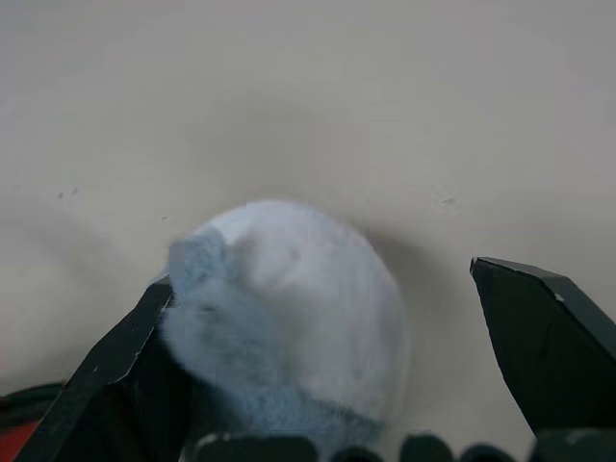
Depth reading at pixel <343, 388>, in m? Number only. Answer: 0.065
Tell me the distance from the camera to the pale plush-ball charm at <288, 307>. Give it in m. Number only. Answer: 0.071
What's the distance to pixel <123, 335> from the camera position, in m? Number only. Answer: 0.063
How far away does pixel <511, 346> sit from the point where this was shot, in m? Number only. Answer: 0.084
